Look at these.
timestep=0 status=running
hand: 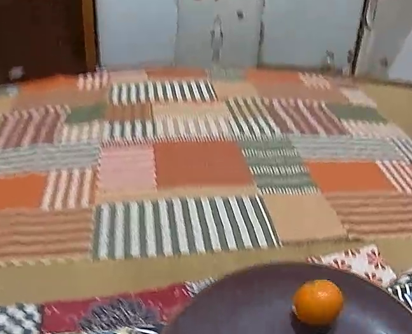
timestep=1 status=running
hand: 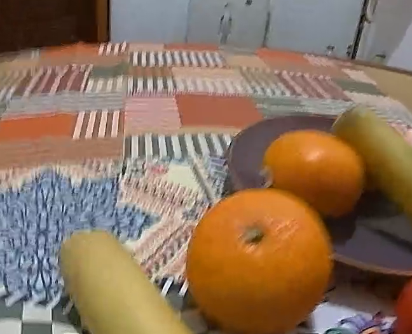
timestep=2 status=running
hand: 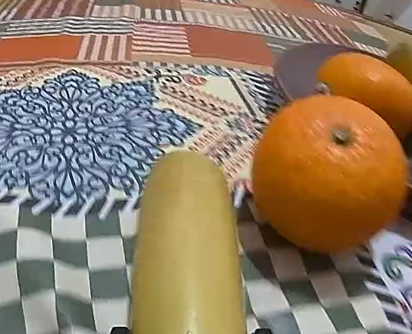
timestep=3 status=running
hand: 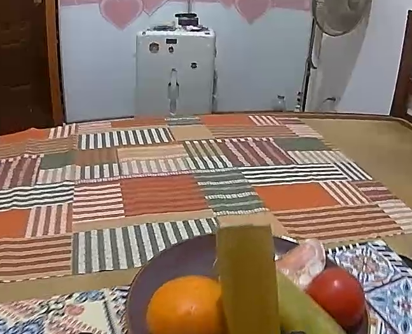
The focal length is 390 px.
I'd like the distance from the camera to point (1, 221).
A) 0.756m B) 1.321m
A

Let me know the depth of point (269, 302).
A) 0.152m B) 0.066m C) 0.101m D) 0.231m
D

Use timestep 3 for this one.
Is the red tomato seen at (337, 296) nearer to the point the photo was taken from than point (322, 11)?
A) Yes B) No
A

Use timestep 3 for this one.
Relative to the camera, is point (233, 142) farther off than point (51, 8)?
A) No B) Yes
A

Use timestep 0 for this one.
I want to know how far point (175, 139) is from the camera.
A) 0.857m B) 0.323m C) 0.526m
A

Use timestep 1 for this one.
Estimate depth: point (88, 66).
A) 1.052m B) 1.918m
A

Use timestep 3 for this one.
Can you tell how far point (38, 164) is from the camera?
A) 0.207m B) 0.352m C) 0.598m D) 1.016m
D

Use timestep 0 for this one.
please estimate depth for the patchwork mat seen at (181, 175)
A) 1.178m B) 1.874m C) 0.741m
C

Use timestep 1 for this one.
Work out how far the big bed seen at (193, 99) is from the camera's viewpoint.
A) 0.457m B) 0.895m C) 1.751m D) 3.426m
B

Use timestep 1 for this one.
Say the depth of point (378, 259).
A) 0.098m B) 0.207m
B

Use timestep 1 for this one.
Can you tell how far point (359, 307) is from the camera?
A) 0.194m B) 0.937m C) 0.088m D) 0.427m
A

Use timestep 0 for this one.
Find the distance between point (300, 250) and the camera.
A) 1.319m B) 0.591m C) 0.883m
B

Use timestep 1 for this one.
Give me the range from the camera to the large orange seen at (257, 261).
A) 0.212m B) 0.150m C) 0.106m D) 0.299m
B

